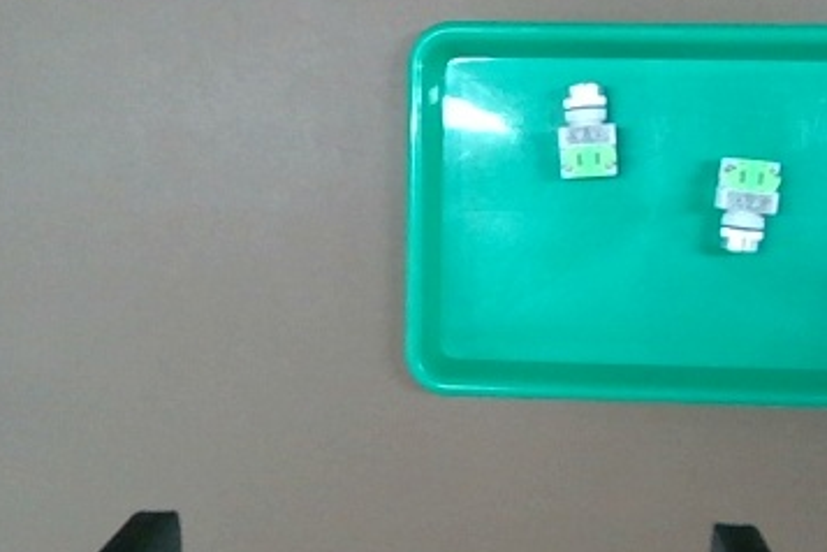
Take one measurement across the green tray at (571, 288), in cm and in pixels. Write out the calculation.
Actual size ≈ 24.9 cm
Opposite edges: (657, 398), (666, 27)
Size in pixels = √((666 - 657)² + (398 - 27)²) = 371 px
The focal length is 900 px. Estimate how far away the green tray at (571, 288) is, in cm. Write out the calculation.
Depth = focal length · actual size / size in pixels = 900 · 24.9 / 371 = 60.4 cm
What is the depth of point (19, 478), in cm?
66.5
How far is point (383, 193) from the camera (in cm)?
63.4
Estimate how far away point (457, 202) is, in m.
0.630
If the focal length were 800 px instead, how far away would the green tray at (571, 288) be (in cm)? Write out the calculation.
Depth = focal length · actual size / size in pixels = 800 · 24.9 / 371 = 53.7 cm
